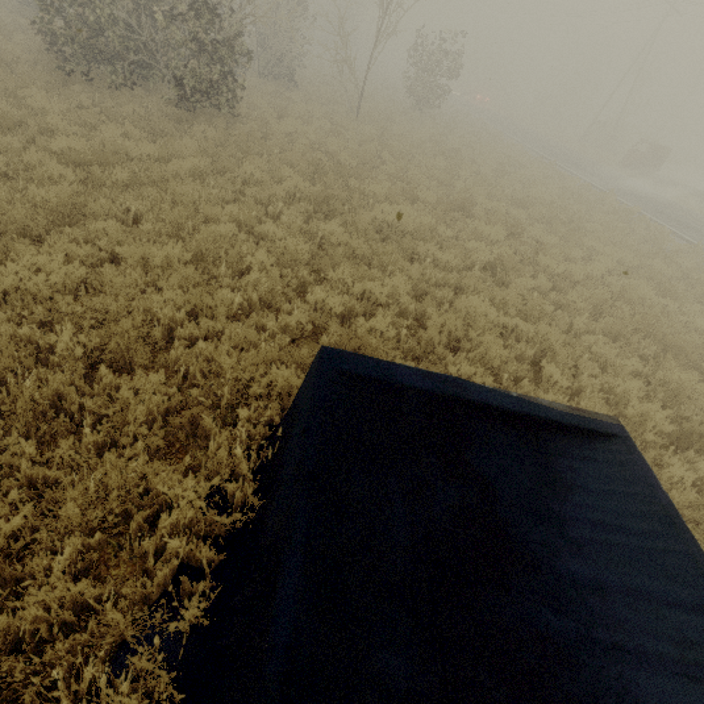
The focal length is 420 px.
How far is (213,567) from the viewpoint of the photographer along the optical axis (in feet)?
11.1

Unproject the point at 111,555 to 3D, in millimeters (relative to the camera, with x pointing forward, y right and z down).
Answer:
(3398, -1880, 1578)

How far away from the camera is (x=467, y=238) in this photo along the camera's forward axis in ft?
34.1

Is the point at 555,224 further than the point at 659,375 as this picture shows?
Yes

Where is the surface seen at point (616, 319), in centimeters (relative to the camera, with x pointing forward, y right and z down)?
(860, 542, -70)

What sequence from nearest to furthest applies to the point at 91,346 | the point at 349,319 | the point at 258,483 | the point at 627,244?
the point at 258,483 < the point at 91,346 < the point at 349,319 < the point at 627,244

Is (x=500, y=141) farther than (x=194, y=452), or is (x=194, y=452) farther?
(x=500, y=141)

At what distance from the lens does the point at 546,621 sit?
2728 millimetres

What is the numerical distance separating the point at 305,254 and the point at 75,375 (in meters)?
3.97

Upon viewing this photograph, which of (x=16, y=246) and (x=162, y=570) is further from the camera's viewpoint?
(x=16, y=246)

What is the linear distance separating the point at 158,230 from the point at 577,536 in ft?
22.6

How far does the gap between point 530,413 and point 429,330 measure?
2.67 m

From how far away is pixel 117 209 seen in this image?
7047 millimetres

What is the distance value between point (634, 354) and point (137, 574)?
8158 mm

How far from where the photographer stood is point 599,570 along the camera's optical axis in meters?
2.98

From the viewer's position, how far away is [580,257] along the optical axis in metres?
11.8

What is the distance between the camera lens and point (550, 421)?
3656 millimetres

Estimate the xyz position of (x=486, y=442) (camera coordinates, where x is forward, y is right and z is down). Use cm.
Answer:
(360, 113, 75)

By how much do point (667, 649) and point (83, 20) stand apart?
16920mm

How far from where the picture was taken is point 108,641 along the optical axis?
284 centimetres

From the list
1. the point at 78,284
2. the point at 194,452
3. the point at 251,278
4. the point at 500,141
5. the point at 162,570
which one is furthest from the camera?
the point at 500,141

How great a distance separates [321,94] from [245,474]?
22.6 metres
